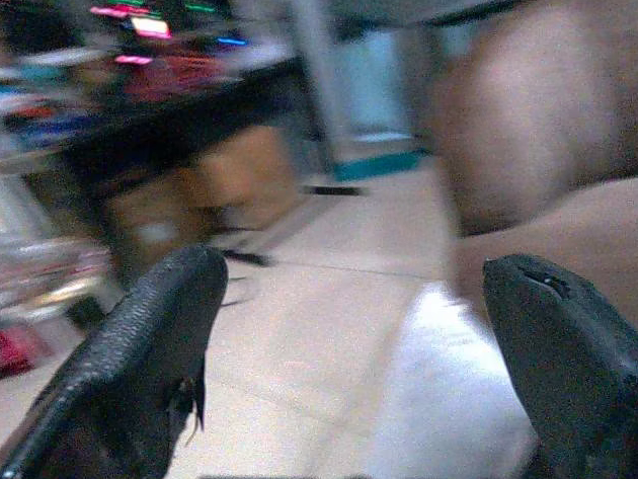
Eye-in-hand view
1. In this picture, how far from the camera is point 577,113? Round it. Tell me briefly.
Approximately 76 cm.
2. Could you figure out which of the grey floor pillow at 440,402 and point 577,82 is farther away? Tell me briefly.
It's point 577,82.
3. which is nearer, point 340,419 or point 195,294
Tell me briefly.
Pretty sure it's point 195,294.
4. Estimate depth: point 593,392. Round it. Tell me briefly.
About 6 cm.
